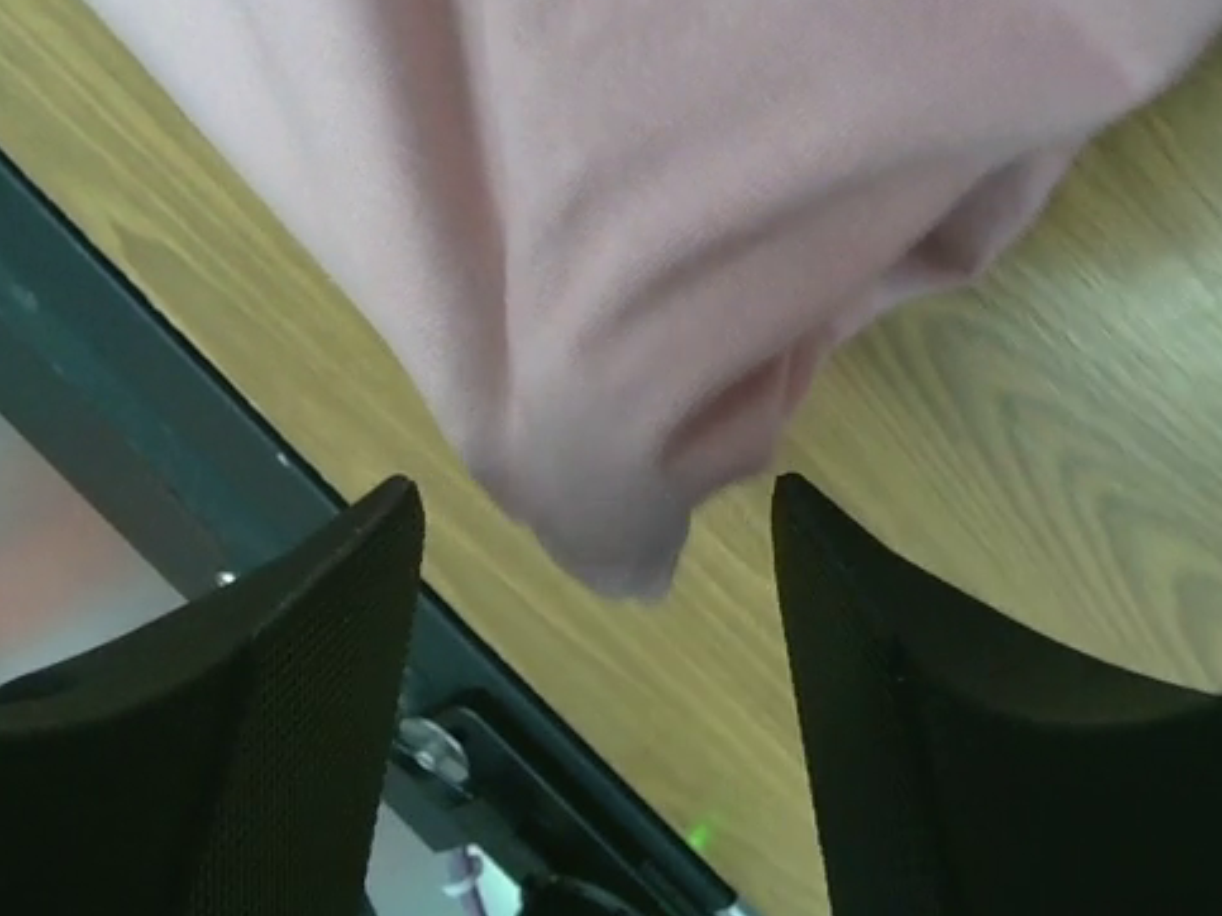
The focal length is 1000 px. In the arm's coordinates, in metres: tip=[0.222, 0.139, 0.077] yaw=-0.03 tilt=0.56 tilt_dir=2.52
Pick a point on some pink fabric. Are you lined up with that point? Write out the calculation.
Pink fabric: at (633, 67)
Going straight down, the gripper lands at: (591, 495)
Gap right in the image: about 0.000 m
Gap up in the image: about 0.061 m
Image right, in the arm's axes = (cos(yaw), sin(yaw)) = (cos(-0.03), sin(-0.03)) = (1.000, -0.030)
Image up, in the arm's axes = (-sin(yaw), cos(yaw)) = (0.030, 1.000)
Move = gap right * image right + gap up * image up = 0.000 * (1.000, -0.030) + 0.061 * (0.030, 1.000) = (0.002, 0.061) m
Goal = tip + move = (0.222, 0.139) + (0.002, 0.061) = (0.224, 0.200) m
Length of the move = sqrt(0.002^2 + 0.061^2) = 0.061 m
Lined up (within 0.02 m)? 0.061 >= 0.02, so no
